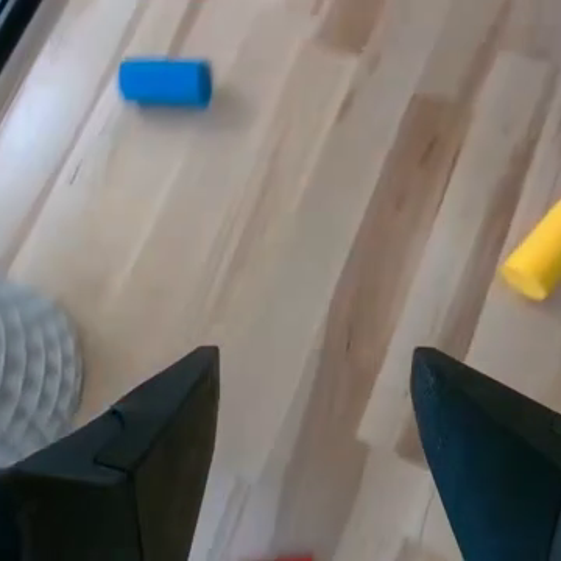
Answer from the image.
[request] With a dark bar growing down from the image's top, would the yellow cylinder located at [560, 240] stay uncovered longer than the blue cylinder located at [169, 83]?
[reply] yes
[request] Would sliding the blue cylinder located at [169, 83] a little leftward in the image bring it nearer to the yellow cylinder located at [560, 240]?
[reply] no
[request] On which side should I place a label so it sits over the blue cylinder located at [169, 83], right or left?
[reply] left
